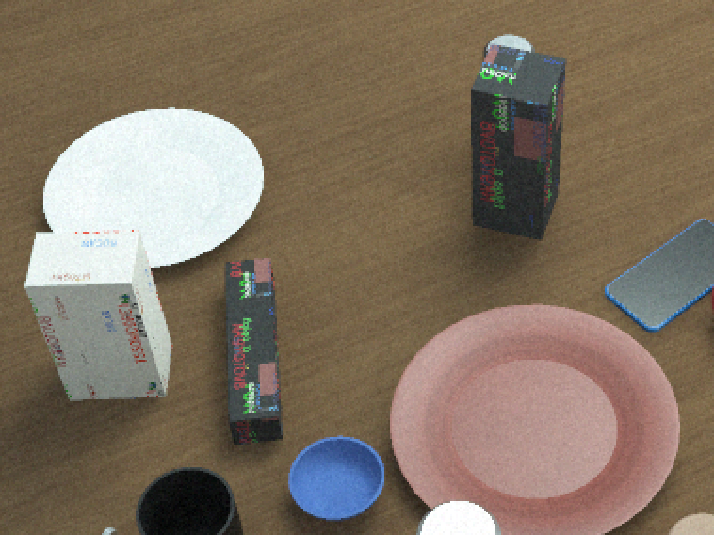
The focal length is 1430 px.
Camera-to-plate at (157,181) range? -> I'd say 153 centimeters.
Can you tell how far the mug at (189,522) is from the camera? -> About 127 centimeters from the camera.
For the log: distance between the mug at (189,522) and the spot at (592,80)? -> It's about 68 centimeters.
Find the depth of the box at (100,313). -> I'd estimate 126 centimeters.
